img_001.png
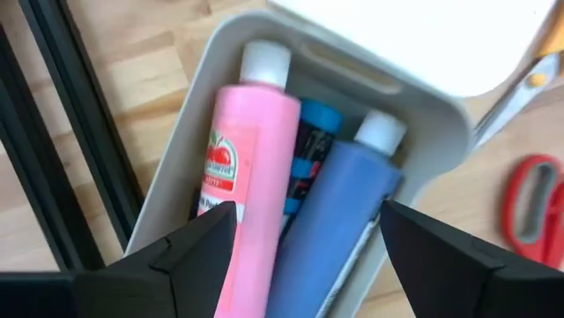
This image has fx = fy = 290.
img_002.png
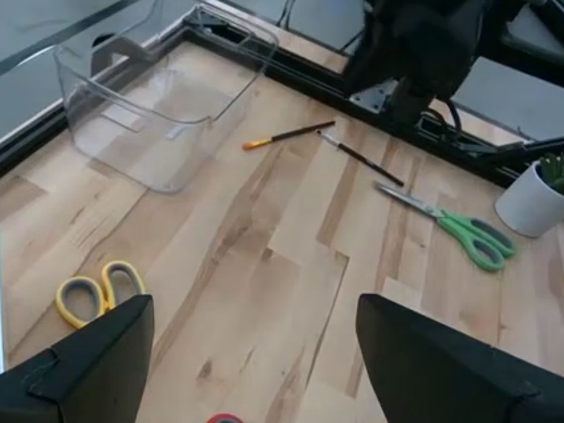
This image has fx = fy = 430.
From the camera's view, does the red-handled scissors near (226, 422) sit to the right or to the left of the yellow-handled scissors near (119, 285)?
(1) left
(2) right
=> (2) right
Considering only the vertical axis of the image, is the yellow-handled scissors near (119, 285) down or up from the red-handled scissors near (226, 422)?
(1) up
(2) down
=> (1) up
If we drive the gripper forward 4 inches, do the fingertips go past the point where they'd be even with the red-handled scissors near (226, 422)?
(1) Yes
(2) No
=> (2) No
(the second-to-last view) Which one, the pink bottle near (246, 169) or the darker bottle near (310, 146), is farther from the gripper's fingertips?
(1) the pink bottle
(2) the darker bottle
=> (2) the darker bottle
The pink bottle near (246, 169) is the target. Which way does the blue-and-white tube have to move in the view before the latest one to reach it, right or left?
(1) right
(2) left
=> (2) left
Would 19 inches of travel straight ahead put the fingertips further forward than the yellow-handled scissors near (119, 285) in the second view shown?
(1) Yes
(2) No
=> (1) Yes
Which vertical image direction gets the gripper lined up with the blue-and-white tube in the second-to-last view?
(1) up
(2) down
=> (2) down
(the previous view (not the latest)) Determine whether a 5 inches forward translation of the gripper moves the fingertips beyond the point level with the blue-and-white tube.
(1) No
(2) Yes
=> (2) Yes
